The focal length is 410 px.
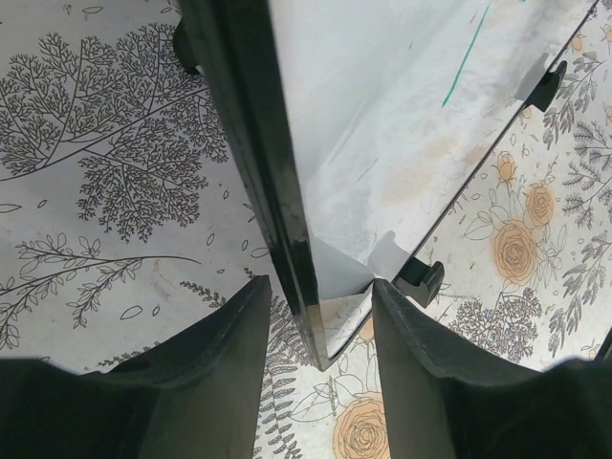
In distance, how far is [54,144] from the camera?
164 mm

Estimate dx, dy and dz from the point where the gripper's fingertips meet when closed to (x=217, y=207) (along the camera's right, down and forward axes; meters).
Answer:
(-0.046, -0.030, 0.037)

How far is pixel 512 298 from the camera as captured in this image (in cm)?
25.2

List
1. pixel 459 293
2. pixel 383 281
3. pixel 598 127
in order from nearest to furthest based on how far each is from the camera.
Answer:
pixel 383 281 → pixel 459 293 → pixel 598 127

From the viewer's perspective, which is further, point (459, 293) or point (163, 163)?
point (459, 293)

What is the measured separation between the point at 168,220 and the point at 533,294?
0.227 m

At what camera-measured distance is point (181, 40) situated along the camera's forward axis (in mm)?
182

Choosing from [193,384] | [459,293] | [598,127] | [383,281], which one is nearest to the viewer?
[193,384]

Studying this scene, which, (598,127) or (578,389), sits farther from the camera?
(598,127)

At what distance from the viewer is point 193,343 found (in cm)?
8.7

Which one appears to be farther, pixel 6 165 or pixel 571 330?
pixel 571 330

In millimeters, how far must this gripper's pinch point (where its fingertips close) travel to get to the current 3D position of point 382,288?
27

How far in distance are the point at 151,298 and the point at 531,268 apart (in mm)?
229

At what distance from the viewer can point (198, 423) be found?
64mm

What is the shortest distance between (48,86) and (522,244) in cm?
26.8

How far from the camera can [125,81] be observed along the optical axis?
0.176 m

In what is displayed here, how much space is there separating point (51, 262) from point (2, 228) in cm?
2.0

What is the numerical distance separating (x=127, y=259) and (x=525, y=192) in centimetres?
24.1

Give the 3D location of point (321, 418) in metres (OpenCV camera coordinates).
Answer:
(0.008, 0.091, 0.196)

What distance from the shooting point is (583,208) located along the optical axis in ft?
0.943

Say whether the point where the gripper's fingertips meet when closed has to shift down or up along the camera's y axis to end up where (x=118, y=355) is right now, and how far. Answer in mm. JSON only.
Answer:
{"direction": "down", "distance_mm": 30}

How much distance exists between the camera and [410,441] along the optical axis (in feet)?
0.268

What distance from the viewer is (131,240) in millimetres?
171

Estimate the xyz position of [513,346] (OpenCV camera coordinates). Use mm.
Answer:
(130, 73, 248)

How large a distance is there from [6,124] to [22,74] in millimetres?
21

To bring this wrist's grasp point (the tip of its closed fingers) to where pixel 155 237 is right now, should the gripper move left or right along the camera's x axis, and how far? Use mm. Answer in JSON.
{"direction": "left", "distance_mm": 69}

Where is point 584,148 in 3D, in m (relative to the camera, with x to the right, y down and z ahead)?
(0.209, -0.061, 0.294)
